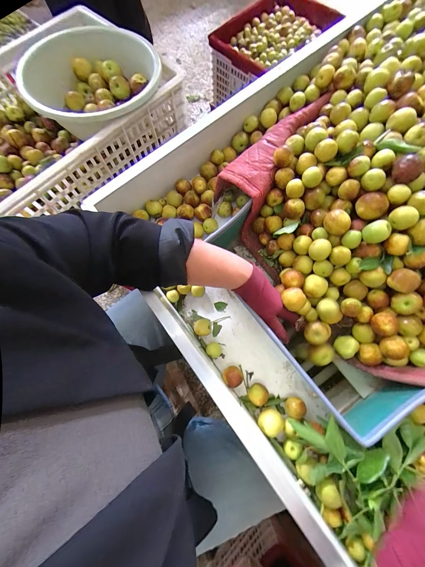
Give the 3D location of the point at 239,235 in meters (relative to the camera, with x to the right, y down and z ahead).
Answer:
(0.059, -0.104, 0.485)

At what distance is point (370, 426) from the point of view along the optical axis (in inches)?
12.86

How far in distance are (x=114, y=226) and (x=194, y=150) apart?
285mm

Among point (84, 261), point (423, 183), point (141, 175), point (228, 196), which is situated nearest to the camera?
point (84, 261)

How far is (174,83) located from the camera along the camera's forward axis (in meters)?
0.492

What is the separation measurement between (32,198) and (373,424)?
68.8cm

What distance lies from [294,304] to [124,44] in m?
0.737

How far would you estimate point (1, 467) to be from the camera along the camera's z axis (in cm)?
14.1

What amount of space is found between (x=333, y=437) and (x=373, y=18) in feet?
2.597

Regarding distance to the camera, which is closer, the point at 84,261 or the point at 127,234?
the point at 84,261

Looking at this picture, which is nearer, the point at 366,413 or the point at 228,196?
the point at 366,413

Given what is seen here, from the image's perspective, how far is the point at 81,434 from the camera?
0.187m

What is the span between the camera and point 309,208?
0.409 metres

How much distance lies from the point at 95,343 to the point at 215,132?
473 mm

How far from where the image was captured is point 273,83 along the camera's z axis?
18.14 inches

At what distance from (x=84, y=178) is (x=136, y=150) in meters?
0.142

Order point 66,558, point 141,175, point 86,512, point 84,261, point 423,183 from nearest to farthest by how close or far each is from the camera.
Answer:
point 66,558
point 86,512
point 84,261
point 423,183
point 141,175

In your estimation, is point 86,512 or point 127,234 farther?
point 127,234

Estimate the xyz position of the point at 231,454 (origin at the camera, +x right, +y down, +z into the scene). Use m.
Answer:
(0.039, 0.347, 0.455)

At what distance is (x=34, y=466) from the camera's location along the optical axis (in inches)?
6.06

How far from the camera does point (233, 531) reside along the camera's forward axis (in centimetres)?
41.2

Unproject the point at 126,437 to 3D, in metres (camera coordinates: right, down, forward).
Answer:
(-0.084, 0.151, 0.220)

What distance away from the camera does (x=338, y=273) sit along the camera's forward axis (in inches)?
15.43
